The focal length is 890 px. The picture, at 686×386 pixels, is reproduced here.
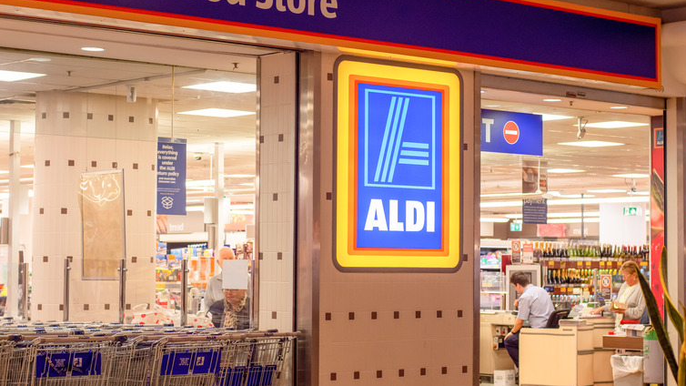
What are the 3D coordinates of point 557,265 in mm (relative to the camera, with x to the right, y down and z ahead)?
(3857, 1302, 16078)

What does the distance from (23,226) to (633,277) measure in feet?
25.8

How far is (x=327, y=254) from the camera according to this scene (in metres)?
6.49

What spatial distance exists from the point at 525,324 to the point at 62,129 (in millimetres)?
7369

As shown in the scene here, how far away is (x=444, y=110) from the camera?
7090 mm

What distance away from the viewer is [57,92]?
24.8 feet

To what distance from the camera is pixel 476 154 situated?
284 inches

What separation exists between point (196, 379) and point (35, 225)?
3.61 metres

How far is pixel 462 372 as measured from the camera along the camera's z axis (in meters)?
7.07

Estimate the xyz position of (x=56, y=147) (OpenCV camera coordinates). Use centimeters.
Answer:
(-249, -39, 776)

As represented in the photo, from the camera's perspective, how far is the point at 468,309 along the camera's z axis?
7.12 meters

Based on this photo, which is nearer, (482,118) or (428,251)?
(428,251)

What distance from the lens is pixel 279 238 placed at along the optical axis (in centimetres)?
662

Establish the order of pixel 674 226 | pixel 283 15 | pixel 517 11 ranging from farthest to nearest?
pixel 674 226
pixel 517 11
pixel 283 15

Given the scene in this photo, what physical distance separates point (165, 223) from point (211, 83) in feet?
7.34

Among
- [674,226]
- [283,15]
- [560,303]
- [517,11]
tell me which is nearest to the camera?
[283,15]

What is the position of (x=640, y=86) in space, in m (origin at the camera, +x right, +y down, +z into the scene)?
(2.58, -0.92, 7.75)

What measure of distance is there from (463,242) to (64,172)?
11.7 feet

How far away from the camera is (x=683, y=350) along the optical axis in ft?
14.0

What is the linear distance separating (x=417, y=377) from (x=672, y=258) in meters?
3.43

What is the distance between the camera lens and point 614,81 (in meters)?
7.56

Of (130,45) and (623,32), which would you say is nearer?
(130,45)

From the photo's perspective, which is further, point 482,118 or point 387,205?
point 482,118
